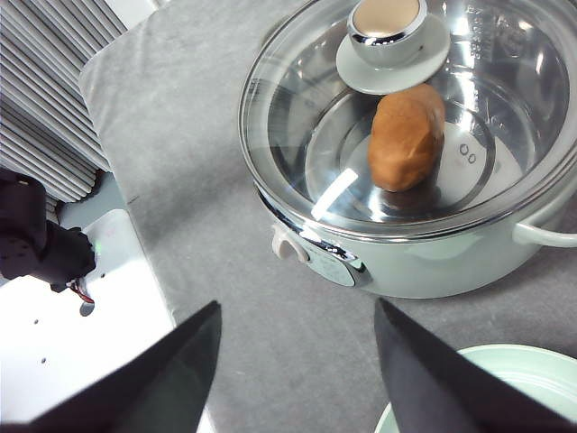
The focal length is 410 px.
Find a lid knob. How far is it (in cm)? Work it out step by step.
Position in the image: (388, 27)
Edges: (338, 47), (449, 47)
Span in the image = 449 − 338 = 111 px
Physical span ≈ 6.9 cm
Distance = focal length × physical span / span in the image = 410 × 6.9 / 111 = 25.5 cm
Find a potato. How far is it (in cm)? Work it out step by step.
Position in the image: (407, 135)
Edges: (370, 136), (444, 139)
Span in the image = √((444 − 370)² + (139 − 136)²) = 74 px
Physical span ≈ 5.9 cm
Distance = focal length × physical span / span in the image = 410 × 5.9 / 74 = 32.7 cm
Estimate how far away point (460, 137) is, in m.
0.366
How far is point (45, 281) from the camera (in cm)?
45.4
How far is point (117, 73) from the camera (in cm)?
63.3
